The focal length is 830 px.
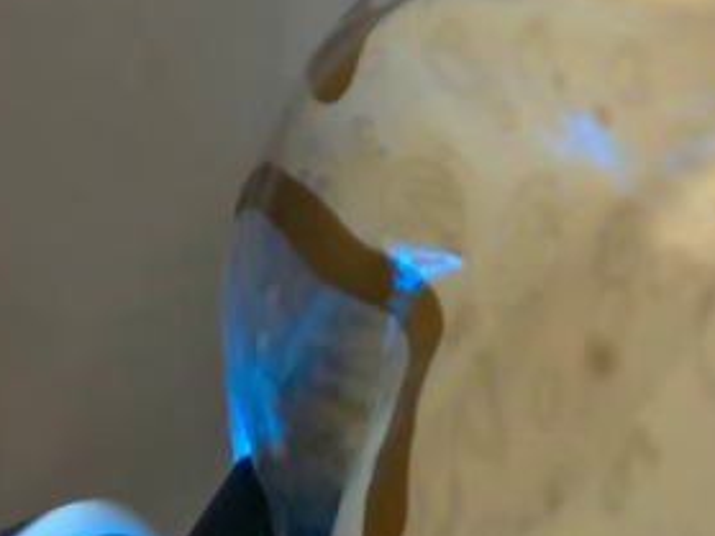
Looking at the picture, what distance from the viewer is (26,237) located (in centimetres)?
22.6

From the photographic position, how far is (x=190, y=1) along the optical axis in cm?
20.7

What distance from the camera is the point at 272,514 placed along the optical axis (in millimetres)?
83

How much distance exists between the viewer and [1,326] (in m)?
0.232

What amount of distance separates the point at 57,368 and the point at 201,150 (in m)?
0.075

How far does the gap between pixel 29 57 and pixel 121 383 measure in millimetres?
92

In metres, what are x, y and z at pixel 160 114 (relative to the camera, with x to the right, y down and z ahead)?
(-0.052, -0.040, 0.214)

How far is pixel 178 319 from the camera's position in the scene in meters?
0.225

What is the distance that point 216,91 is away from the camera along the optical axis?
211mm

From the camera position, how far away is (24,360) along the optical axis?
233mm

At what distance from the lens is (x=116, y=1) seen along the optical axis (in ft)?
0.686

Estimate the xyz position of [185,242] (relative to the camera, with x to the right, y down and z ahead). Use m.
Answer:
(-0.046, -0.007, 0.220)

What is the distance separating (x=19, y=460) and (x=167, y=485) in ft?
0.145

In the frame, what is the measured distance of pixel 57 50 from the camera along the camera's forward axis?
214 millimetres

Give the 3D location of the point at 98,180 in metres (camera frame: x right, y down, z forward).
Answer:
(-0.070, -0.023, 0.220)
